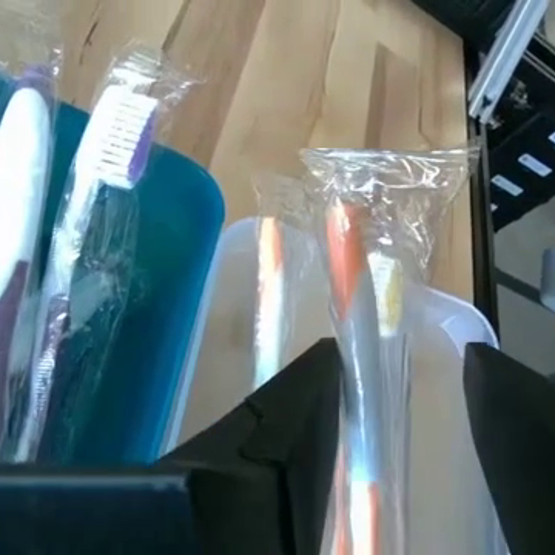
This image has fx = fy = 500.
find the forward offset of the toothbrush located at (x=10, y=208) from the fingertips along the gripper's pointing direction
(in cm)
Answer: 3.7 centimetres
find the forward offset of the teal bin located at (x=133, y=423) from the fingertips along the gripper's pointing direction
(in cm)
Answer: 2.7 centimetres
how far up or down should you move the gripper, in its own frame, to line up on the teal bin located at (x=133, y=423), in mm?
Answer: 34 millimetres down
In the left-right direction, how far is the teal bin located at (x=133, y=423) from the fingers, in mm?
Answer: 76 millimetres left
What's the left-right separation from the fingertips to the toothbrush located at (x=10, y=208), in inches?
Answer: 4.1 inches left
